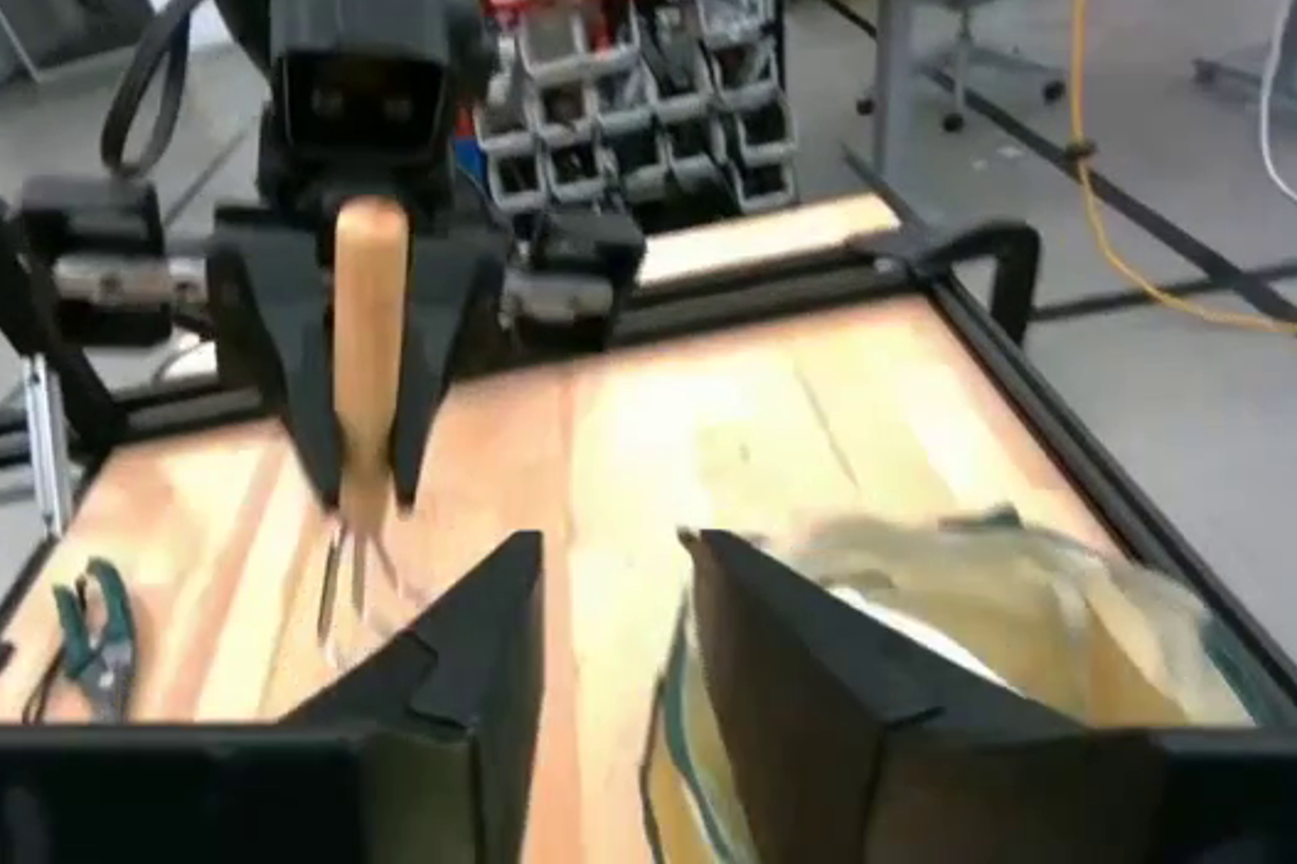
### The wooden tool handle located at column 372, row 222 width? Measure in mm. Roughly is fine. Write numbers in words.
sixteen millimetres

